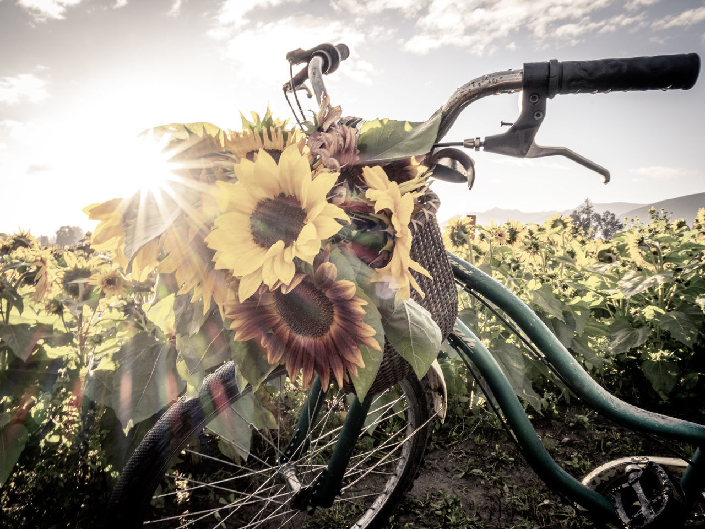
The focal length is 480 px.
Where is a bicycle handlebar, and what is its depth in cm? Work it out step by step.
Position in the image: (533, 92)
Edge pixels: (285, 92), (691, 86)
Size in the image = √((691 - 285)² + (92 - 86)²) = 406 px
Actual size ≈ 42.6 cm
Depth = focal length × actual size / size in the image = 480 × 42.6 / 406 = 50.4 cm
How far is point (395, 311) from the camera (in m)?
0.426
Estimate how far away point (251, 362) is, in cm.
45.9
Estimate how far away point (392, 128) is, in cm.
42.3
